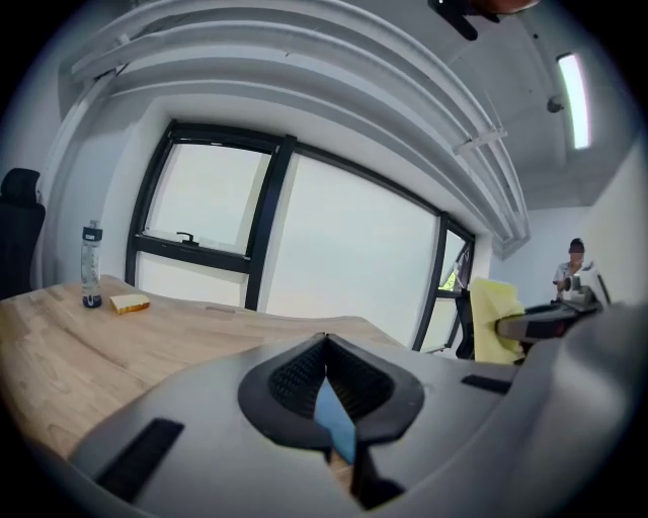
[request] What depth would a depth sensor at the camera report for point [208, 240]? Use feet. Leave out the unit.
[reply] 2.7
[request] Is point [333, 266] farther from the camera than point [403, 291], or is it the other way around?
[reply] point [403, 291]
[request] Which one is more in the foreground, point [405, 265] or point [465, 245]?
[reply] point [405, 265]
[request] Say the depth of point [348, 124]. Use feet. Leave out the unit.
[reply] 2.4
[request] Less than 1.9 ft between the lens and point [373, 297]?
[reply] no
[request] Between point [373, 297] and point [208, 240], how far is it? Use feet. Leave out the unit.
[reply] 4.2
